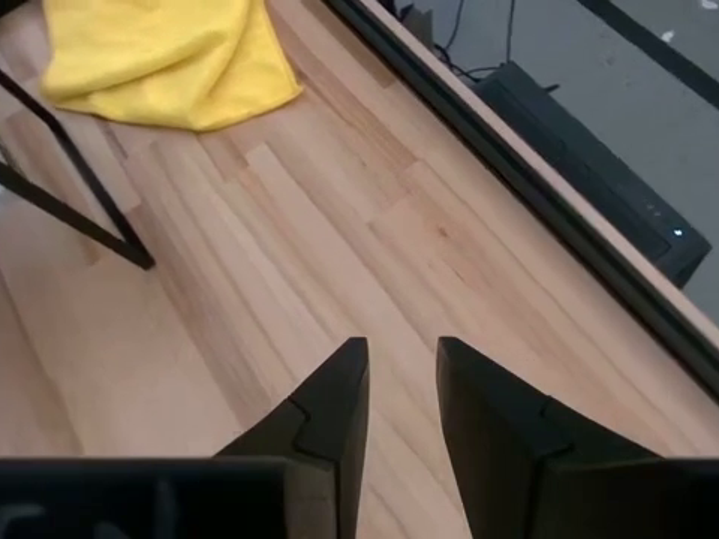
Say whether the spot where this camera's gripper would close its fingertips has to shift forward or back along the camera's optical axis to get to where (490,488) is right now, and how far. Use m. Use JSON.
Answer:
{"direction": "back", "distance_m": 0.032}

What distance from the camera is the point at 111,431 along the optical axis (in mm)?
367

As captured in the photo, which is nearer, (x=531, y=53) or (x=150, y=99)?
(x=150, y=99)

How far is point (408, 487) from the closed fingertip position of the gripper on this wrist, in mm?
261

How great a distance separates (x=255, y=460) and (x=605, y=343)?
368 millimetres

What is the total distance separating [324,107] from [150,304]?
0.229 meters

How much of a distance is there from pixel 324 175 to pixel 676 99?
1413 mm

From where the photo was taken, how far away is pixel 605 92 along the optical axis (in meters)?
1.421

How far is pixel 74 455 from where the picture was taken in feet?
1.193

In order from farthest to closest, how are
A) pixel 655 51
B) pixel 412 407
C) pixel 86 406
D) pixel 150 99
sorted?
pixel 655 51, pixel 150 99, pixel 86 406, pixel 412 407

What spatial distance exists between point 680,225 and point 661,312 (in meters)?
0.498

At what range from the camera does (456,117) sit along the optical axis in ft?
1.355

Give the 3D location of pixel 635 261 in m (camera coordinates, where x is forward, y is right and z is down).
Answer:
(0.356, 0.203, -0.006)

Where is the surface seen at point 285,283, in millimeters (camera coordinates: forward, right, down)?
(393, -59, 11)

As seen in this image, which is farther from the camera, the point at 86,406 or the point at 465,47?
the point at 465,47

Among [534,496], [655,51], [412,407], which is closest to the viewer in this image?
[534,496]

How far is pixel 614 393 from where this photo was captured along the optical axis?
0.339 m

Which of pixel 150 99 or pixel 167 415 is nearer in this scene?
pixel 167 415

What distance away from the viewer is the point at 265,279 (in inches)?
15.56

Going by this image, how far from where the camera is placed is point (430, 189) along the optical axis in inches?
16.02

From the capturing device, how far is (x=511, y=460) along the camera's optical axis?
69 millimetres

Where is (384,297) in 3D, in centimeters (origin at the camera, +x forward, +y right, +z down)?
(38.0, 1.9, 2.2)

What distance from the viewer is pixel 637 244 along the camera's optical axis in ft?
2.417

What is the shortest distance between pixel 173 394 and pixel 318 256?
15.4 centimetres

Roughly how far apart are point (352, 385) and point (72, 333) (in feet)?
1.292

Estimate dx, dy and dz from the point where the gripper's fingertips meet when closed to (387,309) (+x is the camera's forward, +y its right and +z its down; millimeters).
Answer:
(268, 10, 12)

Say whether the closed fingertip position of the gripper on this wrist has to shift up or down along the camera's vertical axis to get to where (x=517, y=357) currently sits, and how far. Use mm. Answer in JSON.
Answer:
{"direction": "down", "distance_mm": 45}
